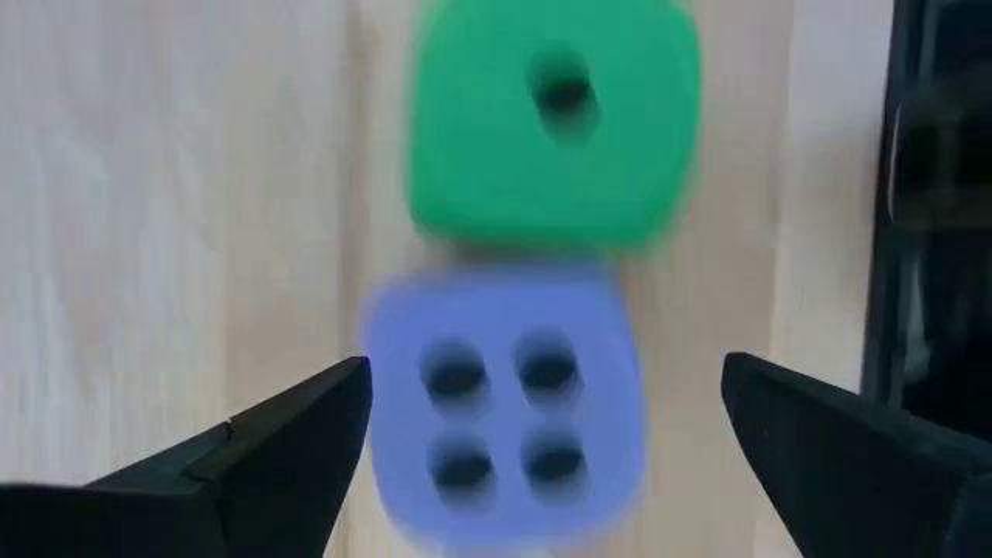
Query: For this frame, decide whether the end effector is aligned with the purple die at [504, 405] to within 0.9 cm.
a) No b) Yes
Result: a
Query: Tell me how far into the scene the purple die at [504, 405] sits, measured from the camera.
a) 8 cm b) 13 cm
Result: b
